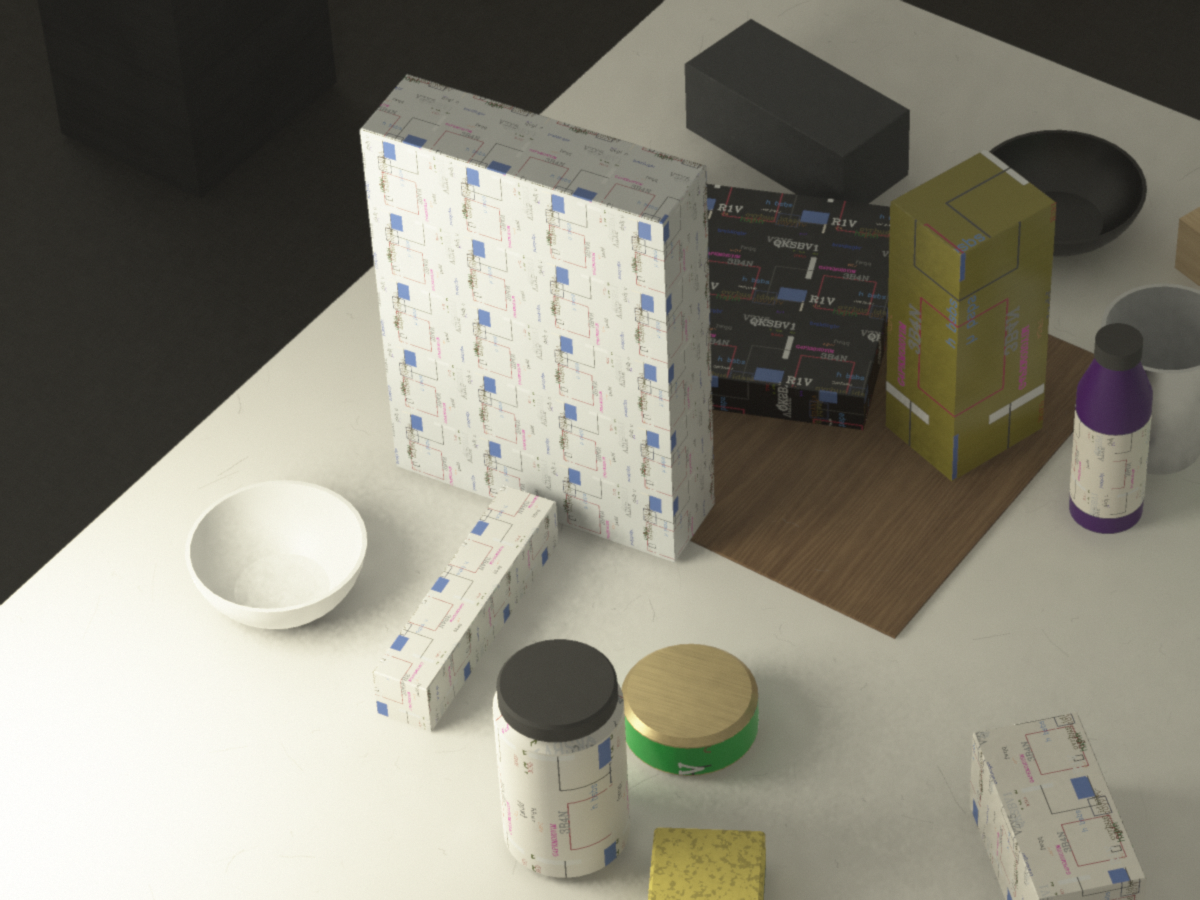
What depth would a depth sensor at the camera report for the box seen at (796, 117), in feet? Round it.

Approximately 9 ft

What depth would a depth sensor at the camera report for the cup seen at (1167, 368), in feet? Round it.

Approximately 8 ft

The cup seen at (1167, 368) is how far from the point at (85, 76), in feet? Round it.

Approximately 5 ft

